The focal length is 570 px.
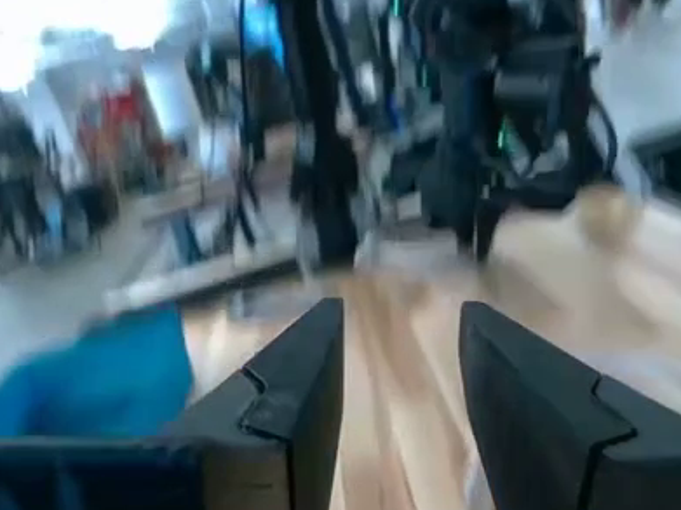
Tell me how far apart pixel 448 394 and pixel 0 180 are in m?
5.116

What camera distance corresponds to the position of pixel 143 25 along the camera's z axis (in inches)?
170.49

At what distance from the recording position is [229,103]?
2109 mm

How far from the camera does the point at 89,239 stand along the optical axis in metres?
4.854

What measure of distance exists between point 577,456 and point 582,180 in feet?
2.571

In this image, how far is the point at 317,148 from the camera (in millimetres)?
714

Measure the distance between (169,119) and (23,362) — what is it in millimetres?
1665

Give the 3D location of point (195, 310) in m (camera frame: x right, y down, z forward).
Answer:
(-0.200, 0.077, 0.791)

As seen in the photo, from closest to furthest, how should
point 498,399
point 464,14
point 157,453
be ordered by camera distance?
point 157,453, point 498,399, point 464,14

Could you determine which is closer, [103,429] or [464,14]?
[464,14]

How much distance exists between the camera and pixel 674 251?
53.6cm

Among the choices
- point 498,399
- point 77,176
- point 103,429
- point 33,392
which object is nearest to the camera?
point 498,399

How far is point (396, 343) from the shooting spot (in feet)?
1.773

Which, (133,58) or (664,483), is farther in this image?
(133,58)

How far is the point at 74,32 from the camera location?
429.1 centimetres

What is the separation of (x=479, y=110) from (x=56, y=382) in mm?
520

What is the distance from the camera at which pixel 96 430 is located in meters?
0.561

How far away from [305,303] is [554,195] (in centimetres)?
30.9

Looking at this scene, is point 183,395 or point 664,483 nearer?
point 664,483

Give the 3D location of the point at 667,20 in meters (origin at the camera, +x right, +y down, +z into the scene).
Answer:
(2.613, -1.875, 4.332)

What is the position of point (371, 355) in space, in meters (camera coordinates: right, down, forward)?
(0.030, 0.095, 0.534)

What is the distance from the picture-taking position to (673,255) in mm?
529

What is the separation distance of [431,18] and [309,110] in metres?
0.237
